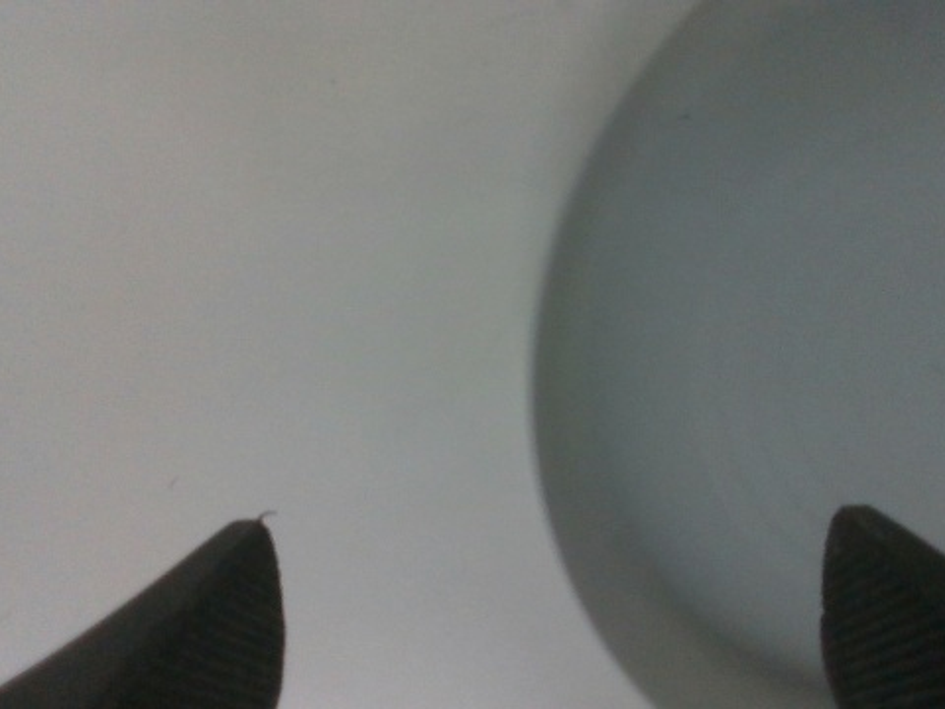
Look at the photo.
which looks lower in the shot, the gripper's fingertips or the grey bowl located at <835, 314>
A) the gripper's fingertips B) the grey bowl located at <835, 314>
A)

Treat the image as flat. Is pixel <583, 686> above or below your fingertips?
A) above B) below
B)

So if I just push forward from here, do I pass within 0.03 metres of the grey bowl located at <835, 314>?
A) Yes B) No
B)

